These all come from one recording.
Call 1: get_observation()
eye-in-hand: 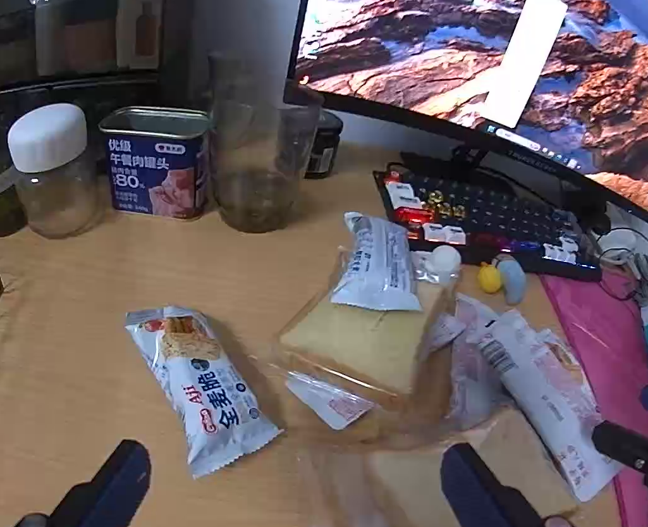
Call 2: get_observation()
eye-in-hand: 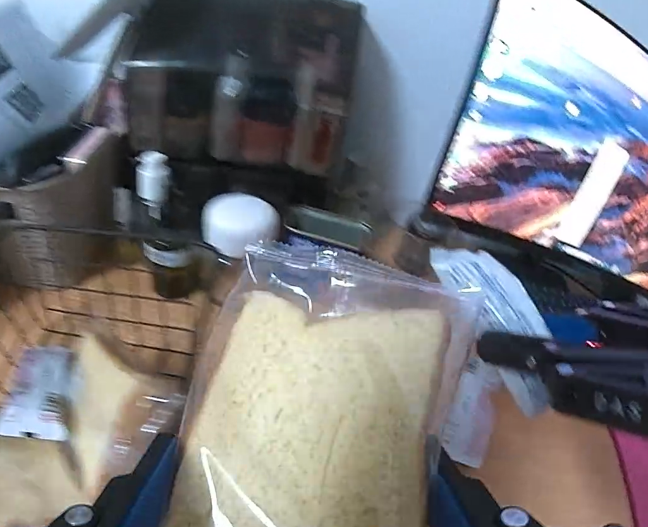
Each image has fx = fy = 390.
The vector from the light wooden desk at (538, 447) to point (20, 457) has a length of 47.5 cm.
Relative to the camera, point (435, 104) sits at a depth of 50.7 cm.
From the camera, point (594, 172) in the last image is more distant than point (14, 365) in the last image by 10.8 cm.
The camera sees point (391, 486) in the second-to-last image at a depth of 16.1 cm.
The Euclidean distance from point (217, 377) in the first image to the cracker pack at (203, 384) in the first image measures 1.0 cm.
